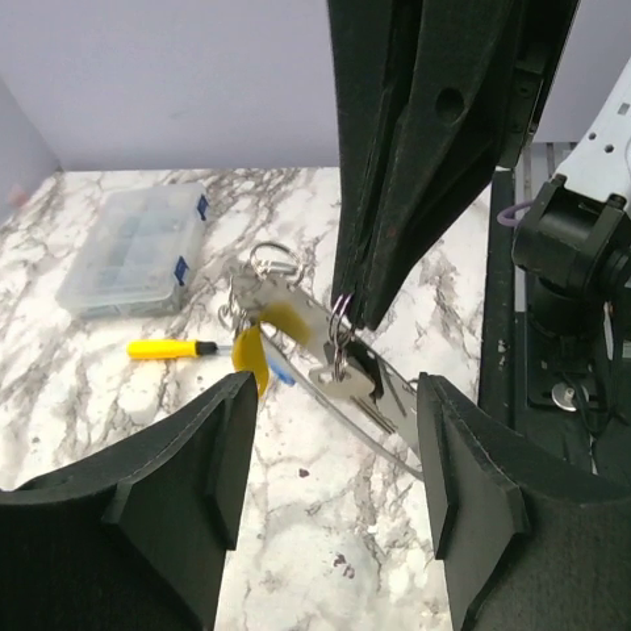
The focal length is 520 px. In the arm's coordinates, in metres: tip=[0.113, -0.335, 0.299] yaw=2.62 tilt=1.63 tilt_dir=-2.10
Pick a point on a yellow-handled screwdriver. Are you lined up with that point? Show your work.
Yellow-handled screwdriver: at (142, 349)
Going straight down, the gripper lands at: (415, 625)
Error right in the image ≈ -0.264 m
Error up in the image ≈ 0.258 m
Image right, in the arm's axes = (cos(yaw), sin(yaw)) = (cos(2.62), sin(2.62)) = (-0.867, 0.498)
Image up, in the arm's axes = (-sin(yaw), cos(yaw)) = (-0.498, -0.867)
Move = error right · image right + error up · image up = -0.264 · (-0.867, 0.498) + 0.258 · (-0.498, -0.867) = (0.100, -0.355) m
Goal = tip + move = (0.113, -0.335) + (0.100, -0.355) = (0.213, -0.690) m
Distance to move = √(0.100² + (-0.355)²) = 0.369 m
Lined up (within 0.02 m)? 0.369 ≥ 0.02, so no
